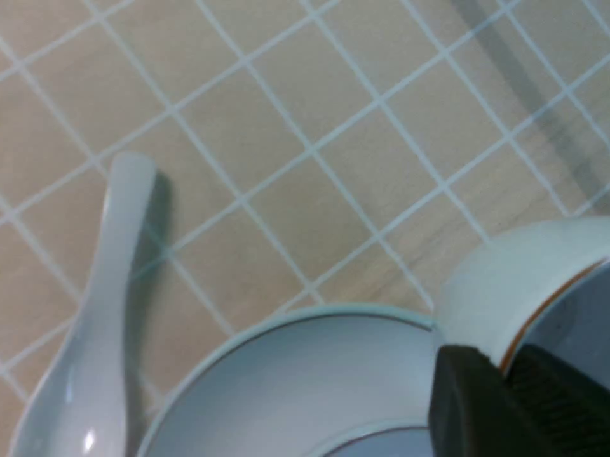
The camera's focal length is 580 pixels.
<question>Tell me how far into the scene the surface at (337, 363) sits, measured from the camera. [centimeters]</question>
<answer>23.6</answer>
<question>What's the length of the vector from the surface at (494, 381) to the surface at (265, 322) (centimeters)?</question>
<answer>14.6</answer>
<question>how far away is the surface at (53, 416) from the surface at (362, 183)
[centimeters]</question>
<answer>16.0</answer>
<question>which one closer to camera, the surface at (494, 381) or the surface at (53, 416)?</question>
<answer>surface at (494, 381)</answer>
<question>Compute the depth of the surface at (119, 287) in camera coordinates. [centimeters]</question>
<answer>23.1</answer>
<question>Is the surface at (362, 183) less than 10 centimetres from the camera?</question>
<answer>Nope</answer>
